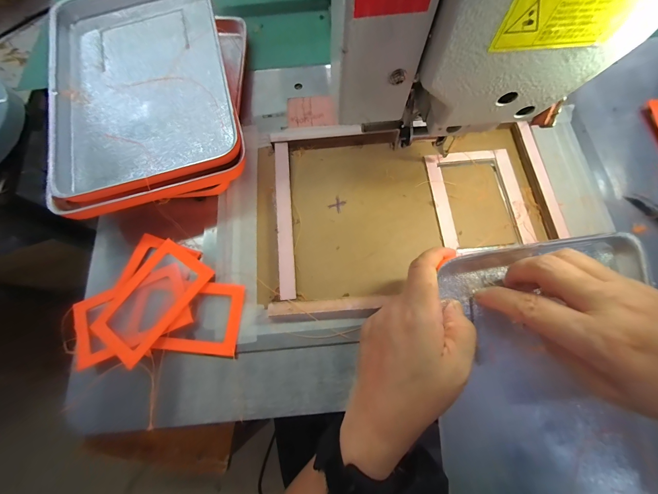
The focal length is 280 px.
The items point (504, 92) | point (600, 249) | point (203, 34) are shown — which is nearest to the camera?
point (504, 92)

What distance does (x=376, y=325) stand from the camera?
0.720 ft

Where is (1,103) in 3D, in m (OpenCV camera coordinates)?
(-0.446, -0.196, 0.382)

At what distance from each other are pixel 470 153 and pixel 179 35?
1.172 feet

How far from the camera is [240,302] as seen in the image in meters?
0.26

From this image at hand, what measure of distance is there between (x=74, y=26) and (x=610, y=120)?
63.0 cm

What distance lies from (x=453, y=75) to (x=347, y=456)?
25.3cm

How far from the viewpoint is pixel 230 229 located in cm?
28.7

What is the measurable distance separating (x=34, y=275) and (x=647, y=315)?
1.28 meters

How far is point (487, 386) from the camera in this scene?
316mm

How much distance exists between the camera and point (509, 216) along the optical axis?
0.950 ft

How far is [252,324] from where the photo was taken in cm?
25.9

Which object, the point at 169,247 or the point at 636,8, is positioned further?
the point at 169,247

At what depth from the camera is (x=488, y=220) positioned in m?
0.29

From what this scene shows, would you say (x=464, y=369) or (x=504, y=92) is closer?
(x=504, y=92)

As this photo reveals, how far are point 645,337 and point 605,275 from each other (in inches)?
1.58

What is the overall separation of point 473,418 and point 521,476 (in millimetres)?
57

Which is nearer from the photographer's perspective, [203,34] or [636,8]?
[636,8]

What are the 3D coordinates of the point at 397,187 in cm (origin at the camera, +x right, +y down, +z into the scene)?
(7.4, -6.4, 30.4)

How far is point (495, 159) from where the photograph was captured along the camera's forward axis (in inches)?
12.19

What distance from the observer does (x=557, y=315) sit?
17.5 centimetres

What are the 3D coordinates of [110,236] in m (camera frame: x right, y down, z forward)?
(-0.241, -0.012, 0.308)

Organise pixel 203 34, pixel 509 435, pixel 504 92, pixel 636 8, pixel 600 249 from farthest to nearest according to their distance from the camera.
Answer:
1. pixel 203 34
2. pixel 509 435
3. pixel 600 249
4. pixel 504 92
5. pixel 636 8
